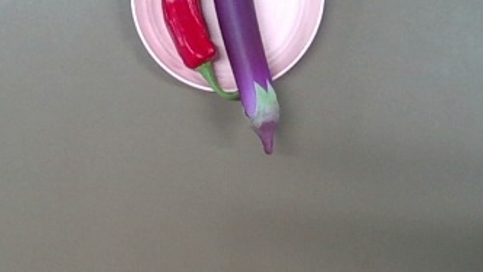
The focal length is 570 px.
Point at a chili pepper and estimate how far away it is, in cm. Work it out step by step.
Pixel: (182, 10)
Opposite edges: (169, 28), (203, 16)
Size in pixels = √((203 − 169)² + (28 − 16)²) = 36 px
Real size ≈ 3.7 cm
Distance = focal length × real size / size in pixels = 570 × 3.7 / 36 = 58.6 cm
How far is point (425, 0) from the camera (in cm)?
60.1
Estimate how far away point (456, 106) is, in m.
0.62
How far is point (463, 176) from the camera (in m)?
0.63
